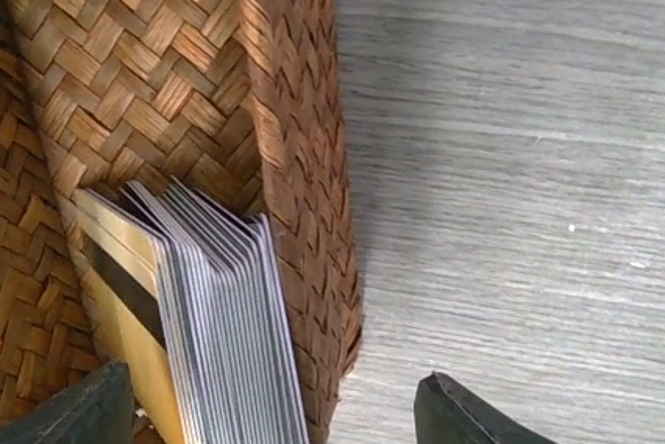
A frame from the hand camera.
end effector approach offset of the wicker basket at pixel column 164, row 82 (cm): 8.6
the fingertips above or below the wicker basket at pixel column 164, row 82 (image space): below
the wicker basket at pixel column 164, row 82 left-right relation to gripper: left
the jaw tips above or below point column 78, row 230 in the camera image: below
